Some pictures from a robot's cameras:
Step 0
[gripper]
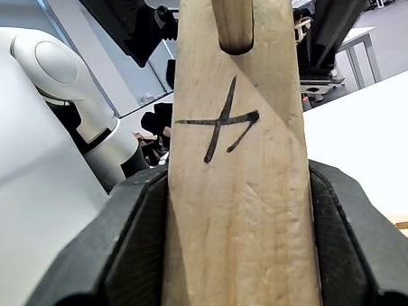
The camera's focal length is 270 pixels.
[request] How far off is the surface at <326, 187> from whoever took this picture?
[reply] ~7.1 cm.
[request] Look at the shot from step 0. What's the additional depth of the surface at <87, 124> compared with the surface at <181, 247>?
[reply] ~26.5 cm.
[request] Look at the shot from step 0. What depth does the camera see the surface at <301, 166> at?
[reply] ~7.8 cm.
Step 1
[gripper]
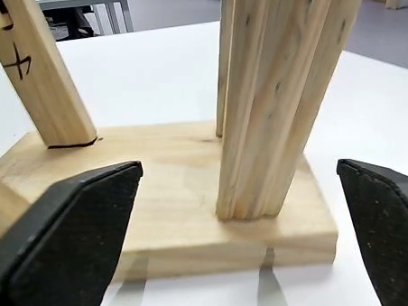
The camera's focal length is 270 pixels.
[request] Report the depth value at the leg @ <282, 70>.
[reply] ~10.0 cm.
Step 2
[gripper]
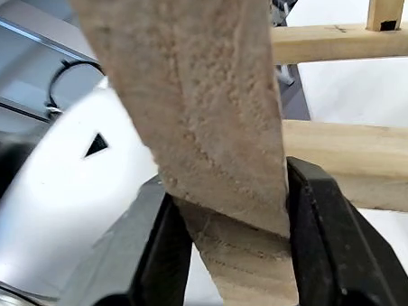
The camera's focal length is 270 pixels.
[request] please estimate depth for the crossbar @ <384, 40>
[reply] ~22.6 cm.
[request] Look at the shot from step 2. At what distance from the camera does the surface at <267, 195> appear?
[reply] ~6.9 cm.
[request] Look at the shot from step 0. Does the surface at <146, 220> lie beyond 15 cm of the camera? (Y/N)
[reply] N.
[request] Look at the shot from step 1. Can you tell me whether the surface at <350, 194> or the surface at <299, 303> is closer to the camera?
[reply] The surface at <350, 194>.
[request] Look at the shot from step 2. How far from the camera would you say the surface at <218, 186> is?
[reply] ~6.8 cm.
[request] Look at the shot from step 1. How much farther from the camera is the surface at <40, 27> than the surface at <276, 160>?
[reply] ~7.6 cm.
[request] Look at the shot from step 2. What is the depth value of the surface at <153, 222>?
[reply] ~6.4 cm.
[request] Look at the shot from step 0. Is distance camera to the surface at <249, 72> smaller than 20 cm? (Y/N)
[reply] Y.
